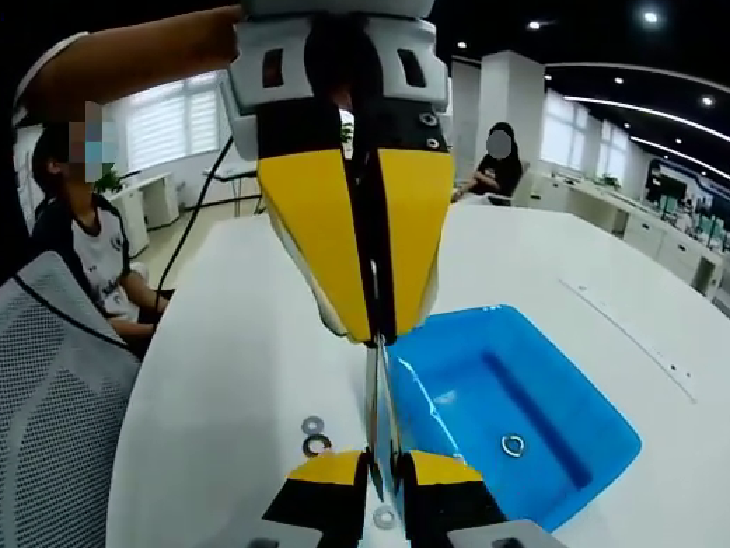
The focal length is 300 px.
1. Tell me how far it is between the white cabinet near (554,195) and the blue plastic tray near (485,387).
322 centimeters.
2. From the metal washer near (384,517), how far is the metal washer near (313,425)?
8 centimeters.
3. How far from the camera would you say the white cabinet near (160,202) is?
284 centimeters.
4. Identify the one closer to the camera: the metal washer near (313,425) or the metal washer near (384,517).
The metal washer near (384,517).
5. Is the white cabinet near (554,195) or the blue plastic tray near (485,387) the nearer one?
The blue plastic tray.
